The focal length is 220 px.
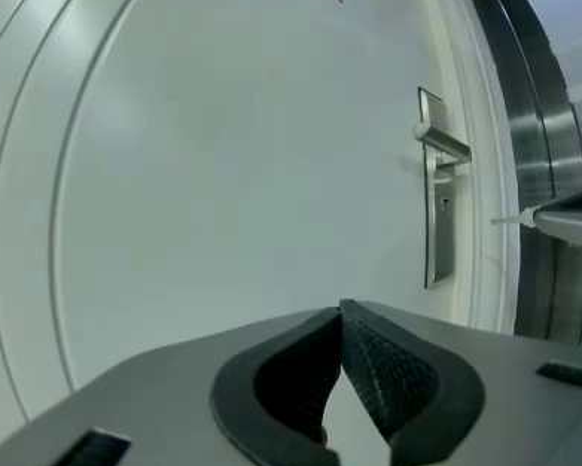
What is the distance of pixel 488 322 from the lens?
1.002 feet

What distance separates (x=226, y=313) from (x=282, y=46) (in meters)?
0.289

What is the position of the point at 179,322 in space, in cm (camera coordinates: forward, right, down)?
(19.3, -9.9, 8.0)

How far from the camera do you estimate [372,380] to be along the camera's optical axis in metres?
0.084

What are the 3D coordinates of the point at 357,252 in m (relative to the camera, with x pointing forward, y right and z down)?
(0.253, 0.077, 0.024)

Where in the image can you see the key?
(521,218)

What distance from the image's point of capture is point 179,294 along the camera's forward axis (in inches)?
7.59

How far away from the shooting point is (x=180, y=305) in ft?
0.634

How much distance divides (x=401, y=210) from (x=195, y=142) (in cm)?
25.7

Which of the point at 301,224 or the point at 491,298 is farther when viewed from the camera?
the point at 491,298

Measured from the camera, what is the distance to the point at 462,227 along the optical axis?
311 mm

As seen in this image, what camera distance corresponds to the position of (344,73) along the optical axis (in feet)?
0.785

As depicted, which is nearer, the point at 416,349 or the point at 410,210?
the point at 416,349

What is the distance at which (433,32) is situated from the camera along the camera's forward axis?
1.013 feet

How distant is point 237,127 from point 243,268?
0.133 meters

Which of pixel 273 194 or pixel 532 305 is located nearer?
pixel 273 194

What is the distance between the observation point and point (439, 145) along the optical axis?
0.715 ft

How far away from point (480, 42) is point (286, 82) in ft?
2.206
